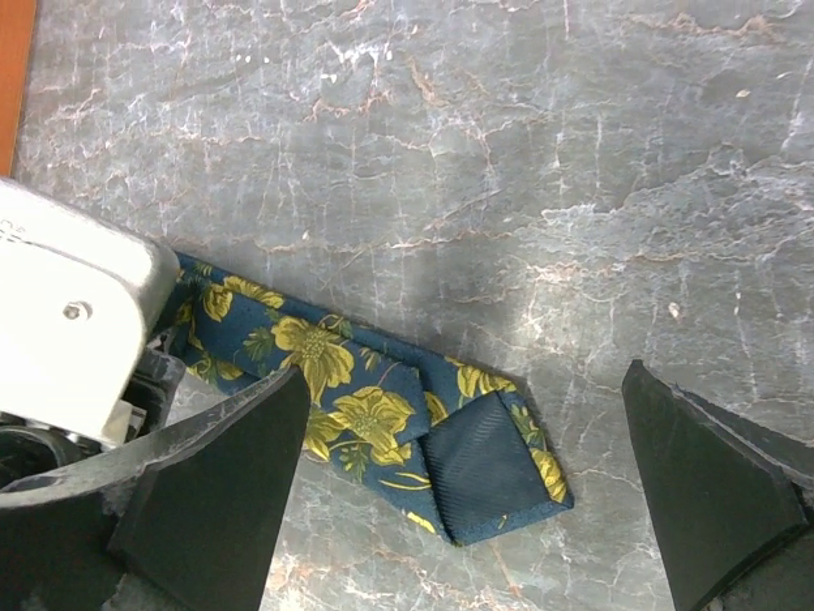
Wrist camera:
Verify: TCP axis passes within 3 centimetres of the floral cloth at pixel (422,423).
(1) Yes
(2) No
(2) No
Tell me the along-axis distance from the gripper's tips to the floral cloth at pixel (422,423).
0.023 metres
